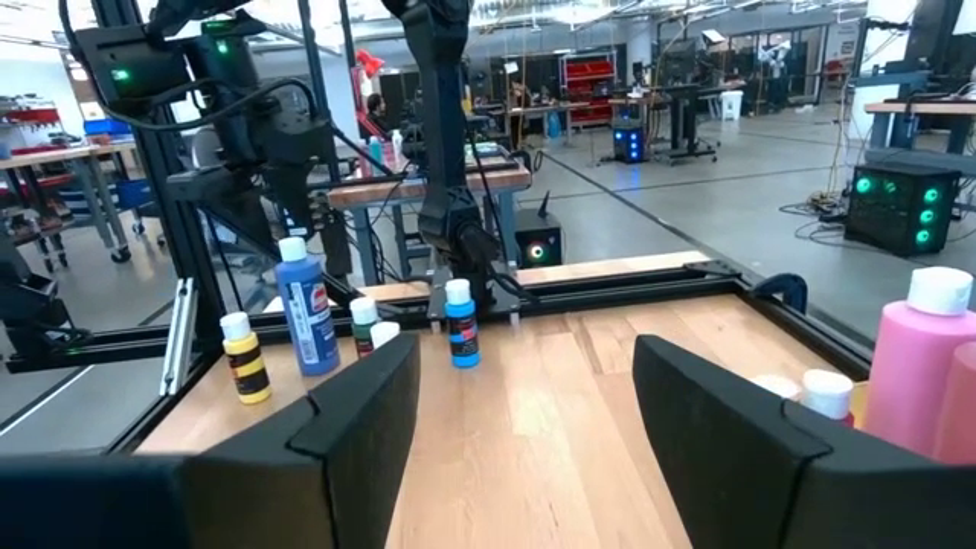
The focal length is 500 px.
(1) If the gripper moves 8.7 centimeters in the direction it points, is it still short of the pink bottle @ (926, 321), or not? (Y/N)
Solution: Y
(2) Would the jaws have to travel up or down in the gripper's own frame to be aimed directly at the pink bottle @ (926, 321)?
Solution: It's down.
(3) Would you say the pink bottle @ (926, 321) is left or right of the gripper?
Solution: Should be right.
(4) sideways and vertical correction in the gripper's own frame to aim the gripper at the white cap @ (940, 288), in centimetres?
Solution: You'd move 26.2 centimeters to the right and 5.9 centimeters down.
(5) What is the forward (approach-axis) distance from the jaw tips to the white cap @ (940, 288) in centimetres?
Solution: Something like 17.8 centimeters.
